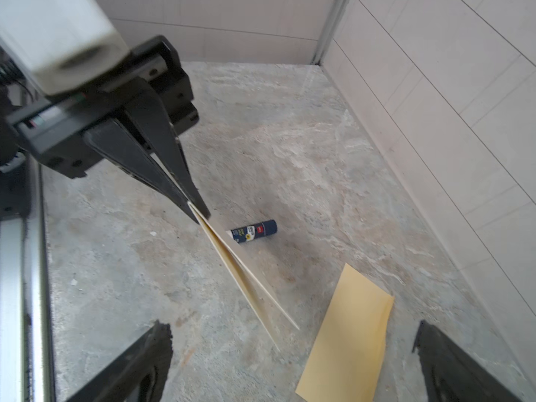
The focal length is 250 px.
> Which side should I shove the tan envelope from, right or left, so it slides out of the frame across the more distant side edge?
Right.
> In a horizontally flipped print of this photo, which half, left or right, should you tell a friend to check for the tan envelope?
Left.
